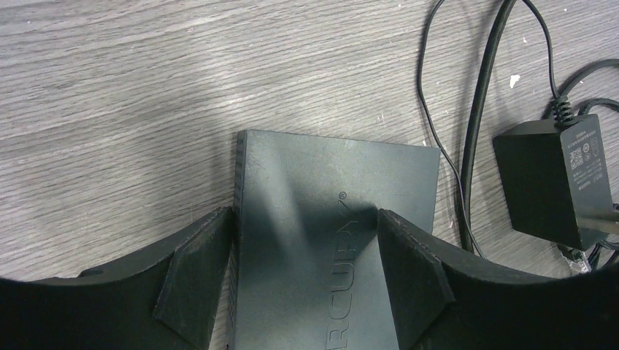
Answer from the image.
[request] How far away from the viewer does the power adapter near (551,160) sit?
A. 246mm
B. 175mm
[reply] B
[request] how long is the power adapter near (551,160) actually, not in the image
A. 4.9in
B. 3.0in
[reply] B
